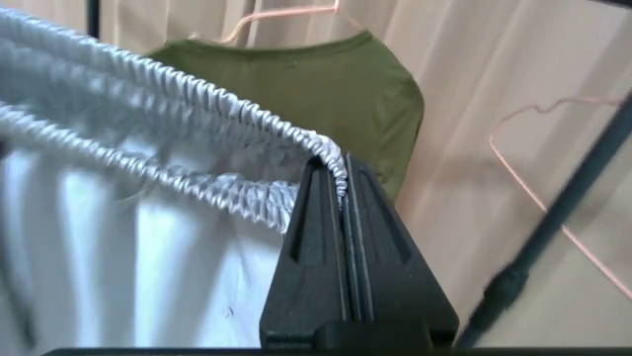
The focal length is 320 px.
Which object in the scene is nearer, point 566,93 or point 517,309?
point 566,93

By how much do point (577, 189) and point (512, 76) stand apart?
30.1 centimetres

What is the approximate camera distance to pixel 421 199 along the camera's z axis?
0.674m

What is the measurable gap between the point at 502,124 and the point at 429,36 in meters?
0.204

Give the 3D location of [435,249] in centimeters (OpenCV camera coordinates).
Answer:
(26.8, 15.4, 71.3)

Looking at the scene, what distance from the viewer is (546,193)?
0.601m

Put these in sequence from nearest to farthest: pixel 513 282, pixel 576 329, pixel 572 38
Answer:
pixel 513 282 < pixel 572 38 < pixel 576 329

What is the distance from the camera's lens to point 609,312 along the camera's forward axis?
2.135ft

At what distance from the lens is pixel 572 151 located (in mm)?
559

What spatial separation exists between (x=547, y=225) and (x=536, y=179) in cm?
32.1

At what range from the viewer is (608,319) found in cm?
65.7

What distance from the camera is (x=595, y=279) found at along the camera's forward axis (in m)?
0.633

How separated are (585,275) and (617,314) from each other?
0.113m

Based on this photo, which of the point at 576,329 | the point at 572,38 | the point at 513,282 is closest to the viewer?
the point at 513,282

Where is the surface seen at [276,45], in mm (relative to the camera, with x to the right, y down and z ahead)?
(-76, -259, 619)

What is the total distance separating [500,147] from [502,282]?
12.68 inches

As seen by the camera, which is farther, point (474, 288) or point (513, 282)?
point (474, 288)

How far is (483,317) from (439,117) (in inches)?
14.30

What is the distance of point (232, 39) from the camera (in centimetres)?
64.4

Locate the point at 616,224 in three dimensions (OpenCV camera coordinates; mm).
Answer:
(553, 82, 585)

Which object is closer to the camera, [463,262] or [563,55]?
[563,55]

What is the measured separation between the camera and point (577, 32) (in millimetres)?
486

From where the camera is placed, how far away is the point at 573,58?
1.648 feet
